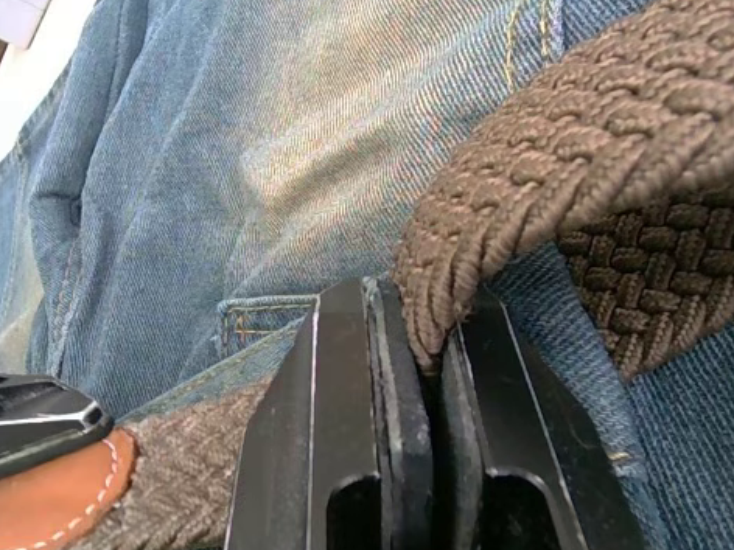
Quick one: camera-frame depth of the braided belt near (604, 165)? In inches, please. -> 2.4 inches
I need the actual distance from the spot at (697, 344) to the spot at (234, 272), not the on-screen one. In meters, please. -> 0.112 meters
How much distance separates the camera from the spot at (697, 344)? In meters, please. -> 0.081 meters
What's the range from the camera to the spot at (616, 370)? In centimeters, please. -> 8.2 centimeters
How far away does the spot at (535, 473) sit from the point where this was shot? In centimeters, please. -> 5.6 centimeters
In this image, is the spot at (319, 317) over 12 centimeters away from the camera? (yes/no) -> no
